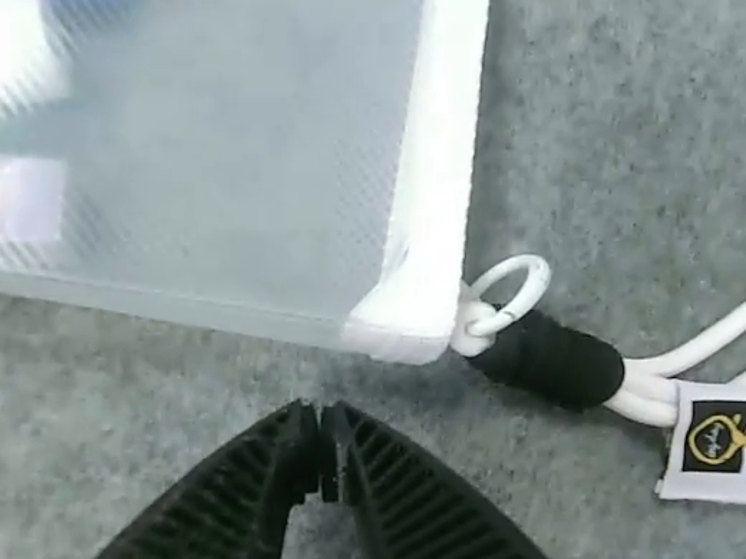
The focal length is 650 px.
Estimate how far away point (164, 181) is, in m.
0.133
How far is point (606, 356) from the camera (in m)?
0.140
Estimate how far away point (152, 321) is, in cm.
13.2
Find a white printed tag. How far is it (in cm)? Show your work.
Location: (730, 452)
Endpoints: (725, 502), (733, 387)
Span in pixels = √((733 - 725)² + (502 - 387)²) = 115 px
Real span ≈ 2.7 cm
Depth = focal length × real span / span in pixels = 650 × 2.7 / 115 = 15.3 cm
